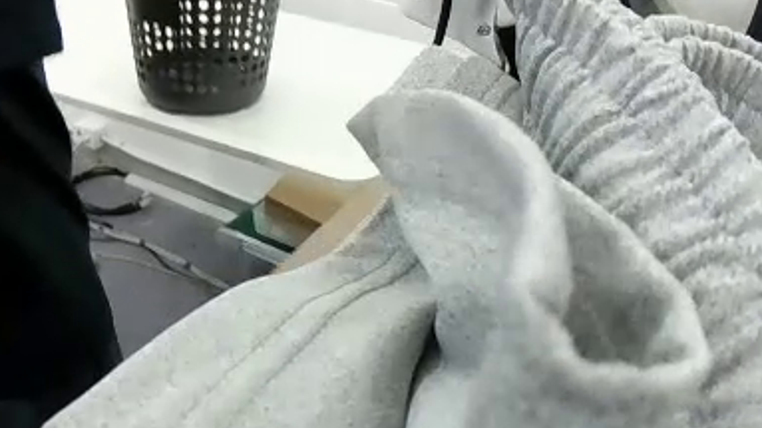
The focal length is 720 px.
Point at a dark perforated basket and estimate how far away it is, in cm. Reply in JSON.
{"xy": [199, 2], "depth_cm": 90.9}
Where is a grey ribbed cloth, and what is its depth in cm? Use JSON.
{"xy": [583, 425], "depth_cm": 6.6}
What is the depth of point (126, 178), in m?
2.455
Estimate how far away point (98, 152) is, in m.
2.486
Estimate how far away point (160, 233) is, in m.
2.212
